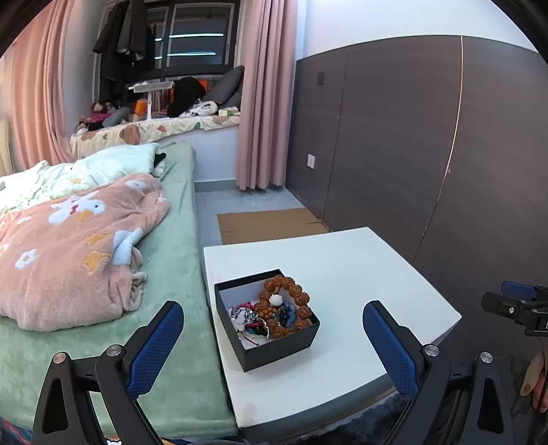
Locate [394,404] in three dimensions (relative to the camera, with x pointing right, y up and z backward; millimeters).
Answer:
(403, -591, -478)

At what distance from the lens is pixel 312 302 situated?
0.358m

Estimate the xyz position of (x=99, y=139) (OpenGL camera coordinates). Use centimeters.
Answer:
(-138.9, 69.4, -131.3)

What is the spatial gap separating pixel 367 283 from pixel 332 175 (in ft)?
3.390

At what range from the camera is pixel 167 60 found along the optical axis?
6.135 feet

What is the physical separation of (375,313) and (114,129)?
1976mm

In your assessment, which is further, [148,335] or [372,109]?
[372,109]

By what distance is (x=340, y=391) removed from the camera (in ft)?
0.705

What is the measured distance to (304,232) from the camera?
1.406 meters

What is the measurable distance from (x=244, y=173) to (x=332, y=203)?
0.762 m

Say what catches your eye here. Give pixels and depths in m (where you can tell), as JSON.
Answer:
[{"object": "blanket", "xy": [62, 247]}, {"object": "table", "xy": [361, 276], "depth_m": 0.421}, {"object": "bed", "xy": [175, 276], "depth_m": 0.385}, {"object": "box", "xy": [266, 318], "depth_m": 0.278}]

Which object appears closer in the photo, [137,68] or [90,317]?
[90,317]

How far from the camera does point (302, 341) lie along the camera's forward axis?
26.0cm

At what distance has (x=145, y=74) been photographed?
1.847m

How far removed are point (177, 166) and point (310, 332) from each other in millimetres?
1022

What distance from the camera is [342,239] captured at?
0.536 m

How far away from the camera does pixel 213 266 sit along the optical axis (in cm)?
41.6
